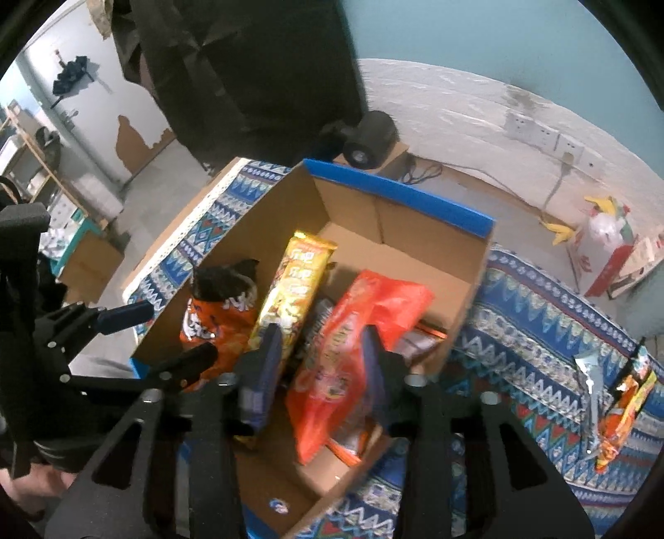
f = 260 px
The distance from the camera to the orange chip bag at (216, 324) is 22.0 cm.
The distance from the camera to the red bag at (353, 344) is 17.1 cm.
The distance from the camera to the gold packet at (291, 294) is 21.8 cm.
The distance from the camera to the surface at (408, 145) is 84.0 cm.
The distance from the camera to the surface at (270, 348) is 9.8 cm.
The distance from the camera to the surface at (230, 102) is 48.5 cm.
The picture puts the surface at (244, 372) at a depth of 8.3 cm.
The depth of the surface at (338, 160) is 83.6 cm.
